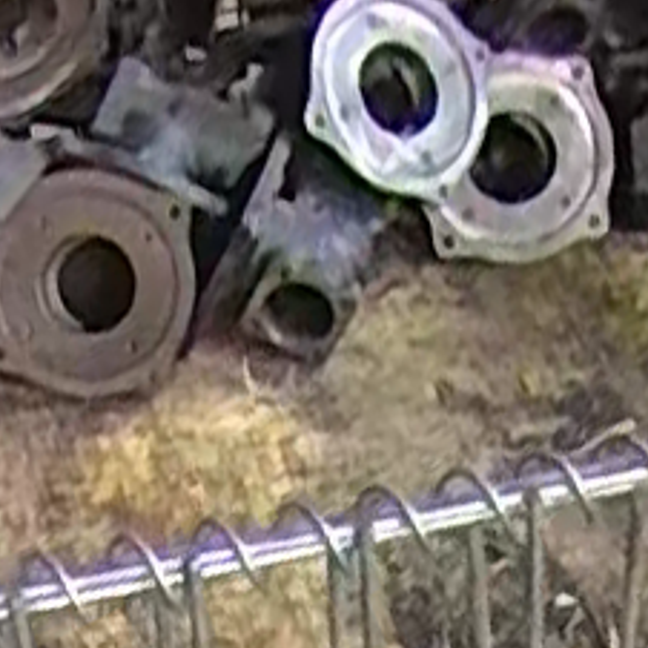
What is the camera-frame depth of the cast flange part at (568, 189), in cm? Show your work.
Opposite edges: (516, 51), (516, 264)
Actual span across the line of sight: about 16.0 cm
Span in pixels = 264 - 51 = 213 px
Focal length: about 1700 px
Depth = focal length * actual span / span in pixels = 1700 * 16.0 / 213 = 127.7 cm
